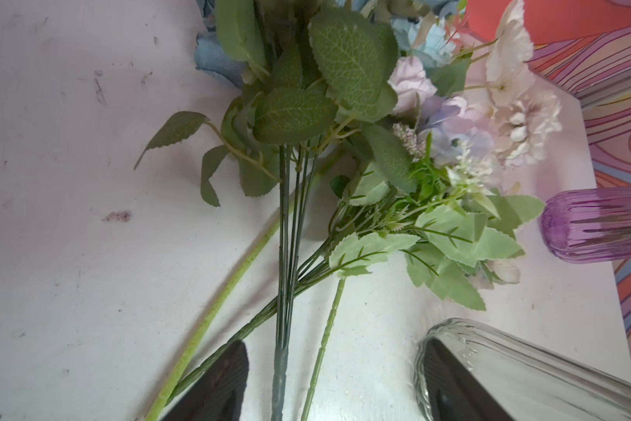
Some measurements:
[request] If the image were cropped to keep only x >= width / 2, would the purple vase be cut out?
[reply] No
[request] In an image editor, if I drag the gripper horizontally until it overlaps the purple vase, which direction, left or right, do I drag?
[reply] Right
